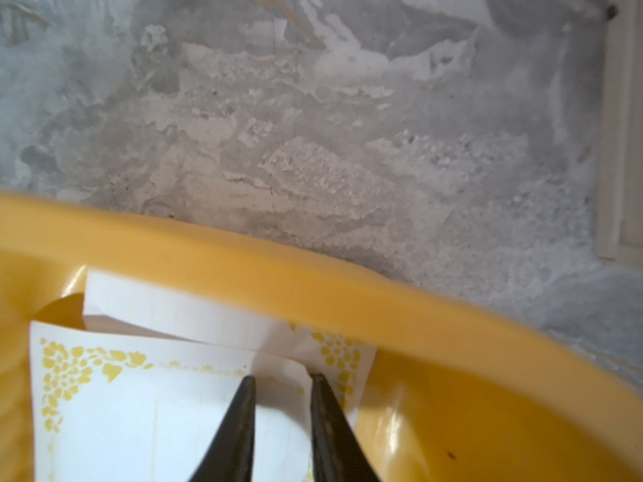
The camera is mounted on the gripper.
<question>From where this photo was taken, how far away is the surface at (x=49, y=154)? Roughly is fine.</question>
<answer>3 inches</answer>
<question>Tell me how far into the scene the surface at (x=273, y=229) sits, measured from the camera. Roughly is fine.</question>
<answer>4 inches</answer>
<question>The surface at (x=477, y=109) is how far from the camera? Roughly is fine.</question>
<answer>3 inches</answer>
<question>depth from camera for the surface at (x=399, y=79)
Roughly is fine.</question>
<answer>3 inches</answer>
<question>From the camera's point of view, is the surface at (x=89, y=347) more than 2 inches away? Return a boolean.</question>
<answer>true</answer>
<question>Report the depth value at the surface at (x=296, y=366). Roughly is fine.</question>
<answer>3 inches</answer>
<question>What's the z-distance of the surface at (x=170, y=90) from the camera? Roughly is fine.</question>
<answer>3 inches</answer>
